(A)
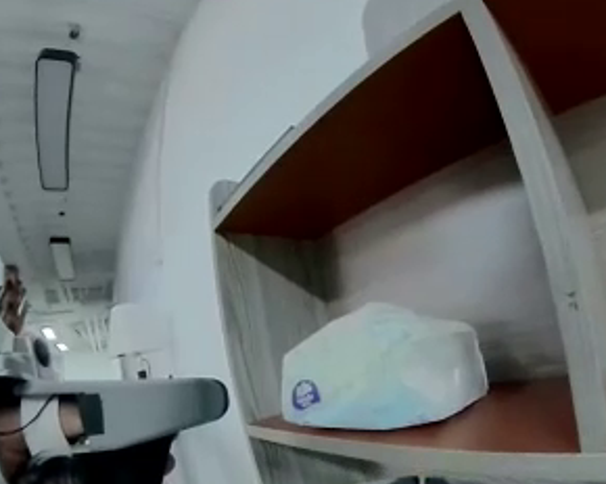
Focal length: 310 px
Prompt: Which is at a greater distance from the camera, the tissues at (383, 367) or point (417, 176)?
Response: point (417, 176)

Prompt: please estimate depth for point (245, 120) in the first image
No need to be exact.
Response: approx. 664 millimetres

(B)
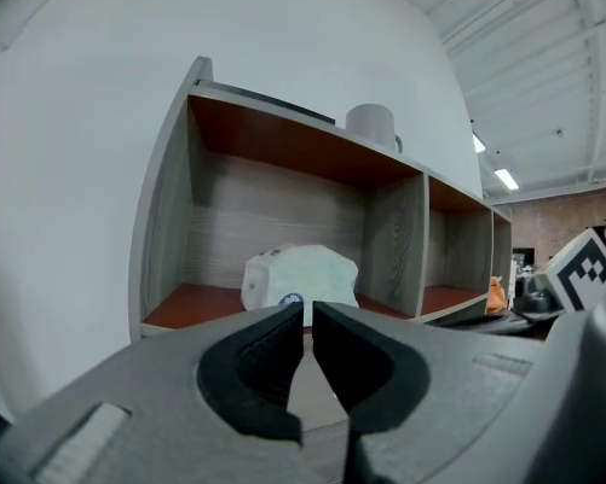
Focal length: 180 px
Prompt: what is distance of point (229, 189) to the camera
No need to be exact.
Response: approx. 261 millimetres

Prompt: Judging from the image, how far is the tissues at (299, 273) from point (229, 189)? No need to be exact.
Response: approx. 179 millimetres

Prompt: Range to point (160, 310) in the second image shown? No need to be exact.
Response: approx. 149 millimetres

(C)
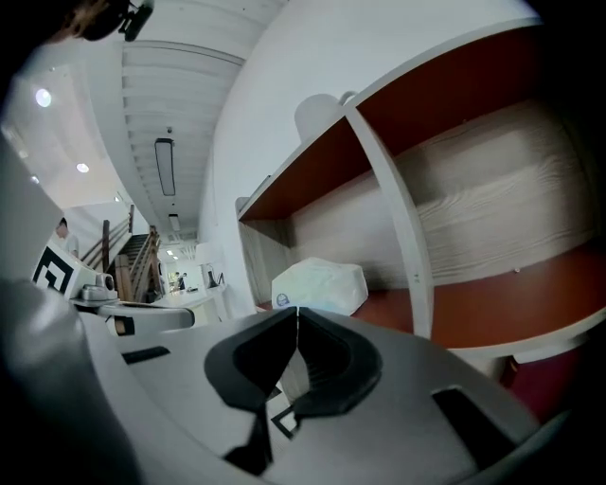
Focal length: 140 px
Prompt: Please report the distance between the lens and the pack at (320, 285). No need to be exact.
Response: approx. 173 millimetres

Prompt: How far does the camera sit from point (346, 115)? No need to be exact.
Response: approx. 101 millimetres

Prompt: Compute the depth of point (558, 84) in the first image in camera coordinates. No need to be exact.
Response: approx. 164 millimetres

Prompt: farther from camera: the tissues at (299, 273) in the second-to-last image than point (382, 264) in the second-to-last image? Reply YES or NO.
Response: NO

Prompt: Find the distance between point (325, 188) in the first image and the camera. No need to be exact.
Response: approx. 308 millimetres

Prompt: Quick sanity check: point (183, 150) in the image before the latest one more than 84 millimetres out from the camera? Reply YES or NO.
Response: YES

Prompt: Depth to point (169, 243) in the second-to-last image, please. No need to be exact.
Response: approx. 172 millimetres

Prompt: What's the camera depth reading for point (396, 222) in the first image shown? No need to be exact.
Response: approx. 323 millimetres

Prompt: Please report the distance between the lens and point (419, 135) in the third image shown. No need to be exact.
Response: approx. 133 millimetres

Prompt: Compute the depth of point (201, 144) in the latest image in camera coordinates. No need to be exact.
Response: approx. 1452 millimetres

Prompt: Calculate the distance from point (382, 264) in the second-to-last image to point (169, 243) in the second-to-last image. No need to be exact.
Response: approx. 299 millimetres

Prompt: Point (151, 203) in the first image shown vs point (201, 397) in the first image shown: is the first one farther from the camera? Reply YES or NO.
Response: YES

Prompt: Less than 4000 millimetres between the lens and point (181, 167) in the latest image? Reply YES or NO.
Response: YES

